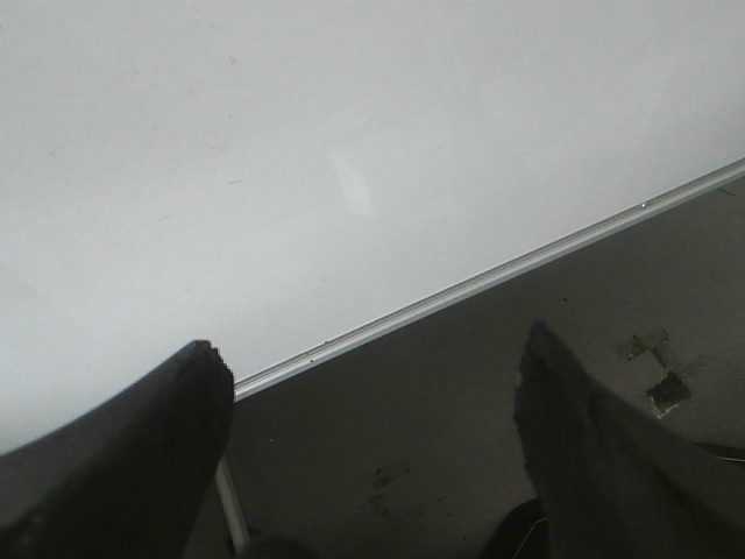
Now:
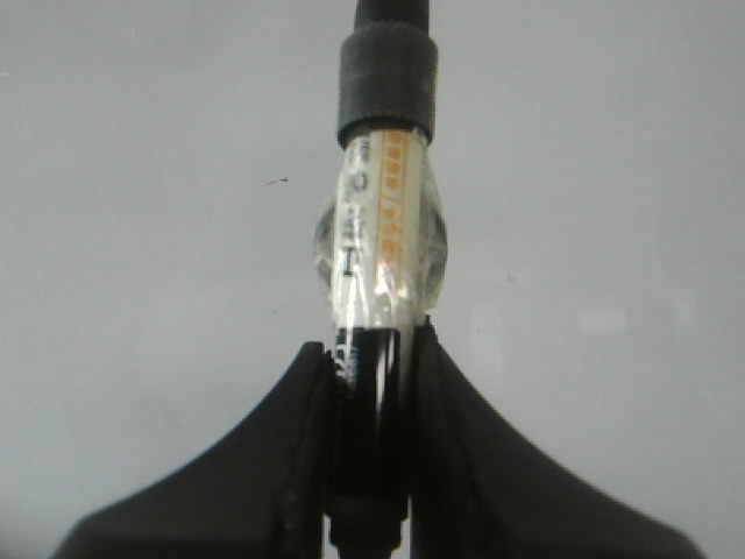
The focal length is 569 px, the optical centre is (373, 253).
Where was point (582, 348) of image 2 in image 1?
[316, 100]
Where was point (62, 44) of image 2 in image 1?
out of view
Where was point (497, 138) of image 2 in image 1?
out of view
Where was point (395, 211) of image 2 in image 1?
out of view
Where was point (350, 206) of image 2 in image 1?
out of view
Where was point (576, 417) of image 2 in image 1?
[339, 161]
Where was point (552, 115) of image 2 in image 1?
out of view
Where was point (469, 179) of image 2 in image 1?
out of view
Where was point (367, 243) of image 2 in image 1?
out of view
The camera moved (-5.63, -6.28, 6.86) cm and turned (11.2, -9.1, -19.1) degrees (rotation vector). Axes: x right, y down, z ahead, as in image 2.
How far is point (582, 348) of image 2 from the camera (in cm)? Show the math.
In image 1: (316, 100)
Lens distortion: small
Without the rotation = (316, 100) rotated by (-11.2, 9.1, 19.1) degrees = (439, 218)
Disparity in x = 439 - 582 = -143 px
Pixels from centre = 439 - 373 = 66 px
Depth = (focal length * move right - pixels from centre * move ahead) / disparity = (569 * (-5.63) - 66 * 6.86) / (-143) = (-3203.47 - 452.76) / (-143) = -3656.23 / (-143) = 25.6 cm
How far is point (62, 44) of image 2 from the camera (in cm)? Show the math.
In image 1: out of view, so can't triangulate
Depth: about 21.1 cm
